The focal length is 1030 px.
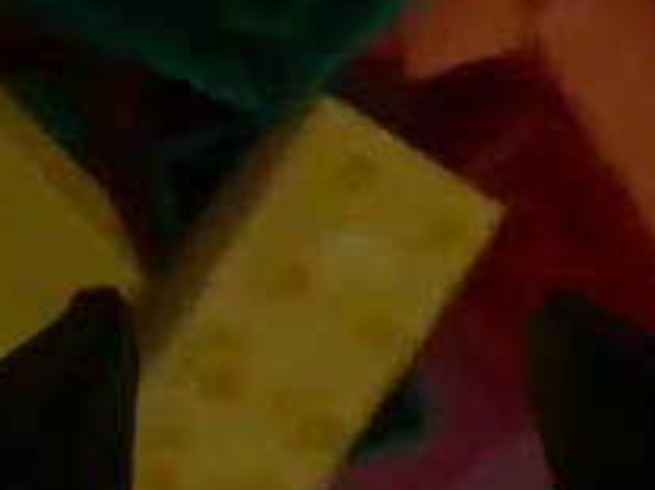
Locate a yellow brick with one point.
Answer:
[299,333]

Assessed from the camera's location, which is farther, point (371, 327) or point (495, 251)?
point (495, 251)

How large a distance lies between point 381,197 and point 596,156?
36 millimetres

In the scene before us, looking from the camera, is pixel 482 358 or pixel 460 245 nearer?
pixel 460 245

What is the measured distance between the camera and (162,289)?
0.146 metres

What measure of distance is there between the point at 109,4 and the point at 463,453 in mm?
121

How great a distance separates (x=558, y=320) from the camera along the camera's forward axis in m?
0.100

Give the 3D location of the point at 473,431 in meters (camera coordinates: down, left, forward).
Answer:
(0.034, -0.027, 0.198)

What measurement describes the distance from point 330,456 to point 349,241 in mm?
32

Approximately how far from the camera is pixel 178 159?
14.6 cm

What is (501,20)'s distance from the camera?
144 millimetres

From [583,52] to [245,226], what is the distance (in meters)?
0.056

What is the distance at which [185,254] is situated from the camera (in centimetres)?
14.6

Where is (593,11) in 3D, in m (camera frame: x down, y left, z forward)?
(-0.034, -0.039, 0.151)

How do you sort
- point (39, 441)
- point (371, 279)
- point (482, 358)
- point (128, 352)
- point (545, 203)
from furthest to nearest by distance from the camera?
point (482, 358) > point (545, 203) > point (371, 279) > point (128, 352) > point (39, 441)

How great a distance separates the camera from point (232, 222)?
0.457ft

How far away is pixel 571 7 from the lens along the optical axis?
14.9 centimetres

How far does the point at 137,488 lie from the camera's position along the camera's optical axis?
0.143 meters
